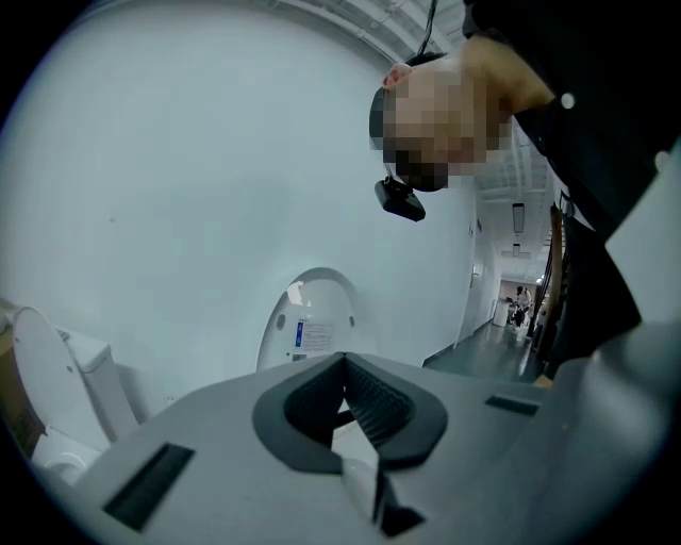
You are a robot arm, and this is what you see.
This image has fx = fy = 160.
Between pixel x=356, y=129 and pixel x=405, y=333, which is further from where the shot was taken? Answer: pixel x=405, y=333
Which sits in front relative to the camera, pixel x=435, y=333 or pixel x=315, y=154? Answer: pixel x=315, y=154
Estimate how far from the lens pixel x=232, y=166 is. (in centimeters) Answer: 38.6
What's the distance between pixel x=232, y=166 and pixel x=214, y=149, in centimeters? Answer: 8.7
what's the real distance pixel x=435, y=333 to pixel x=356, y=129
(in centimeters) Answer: 156.0
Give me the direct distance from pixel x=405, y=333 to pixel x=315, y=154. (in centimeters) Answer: 106.5
